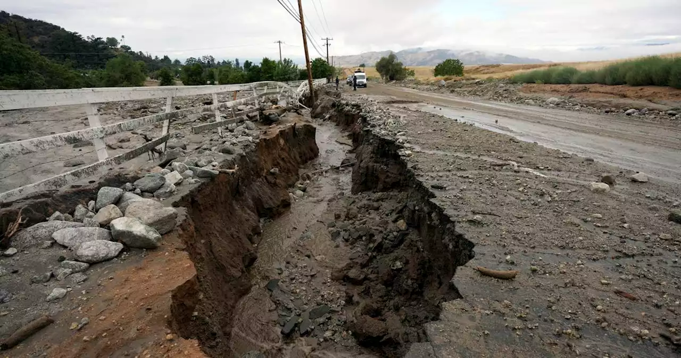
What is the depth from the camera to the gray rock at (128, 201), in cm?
351.8
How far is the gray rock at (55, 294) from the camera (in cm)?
240.0
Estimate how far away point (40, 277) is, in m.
2.523
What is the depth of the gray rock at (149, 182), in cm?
409.4
